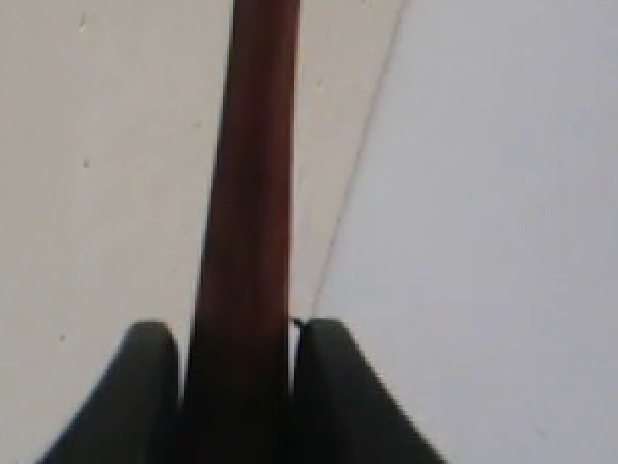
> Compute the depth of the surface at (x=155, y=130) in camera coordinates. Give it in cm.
Depth: 27.1 cm.
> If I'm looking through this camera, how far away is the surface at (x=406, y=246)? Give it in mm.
368 mm from the camera.
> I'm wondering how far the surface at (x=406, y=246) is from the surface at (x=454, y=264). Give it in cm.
It's about 2.1 cm.
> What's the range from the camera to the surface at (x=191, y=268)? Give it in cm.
Somewhere near 32.6 cm.
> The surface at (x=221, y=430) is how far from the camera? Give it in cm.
Approximately 10.3 cm.
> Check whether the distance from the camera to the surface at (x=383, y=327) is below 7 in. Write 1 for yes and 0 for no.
0
